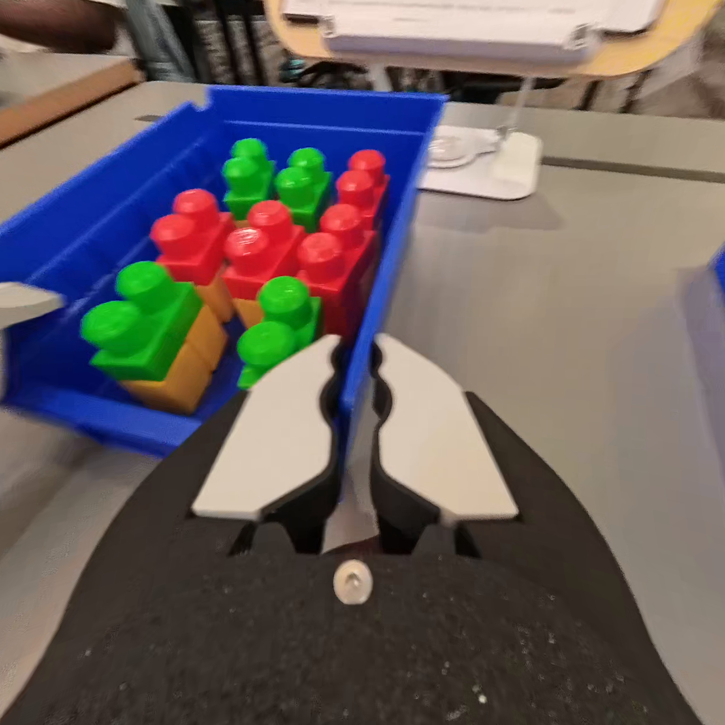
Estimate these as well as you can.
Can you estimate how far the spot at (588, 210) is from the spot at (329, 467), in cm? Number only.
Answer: 40
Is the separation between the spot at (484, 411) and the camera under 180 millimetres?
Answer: Yes.
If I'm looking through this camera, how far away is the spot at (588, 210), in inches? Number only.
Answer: 13
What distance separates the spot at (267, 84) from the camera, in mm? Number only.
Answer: 2449
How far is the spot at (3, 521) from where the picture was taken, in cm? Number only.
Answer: 18
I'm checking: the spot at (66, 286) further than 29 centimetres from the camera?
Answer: No.
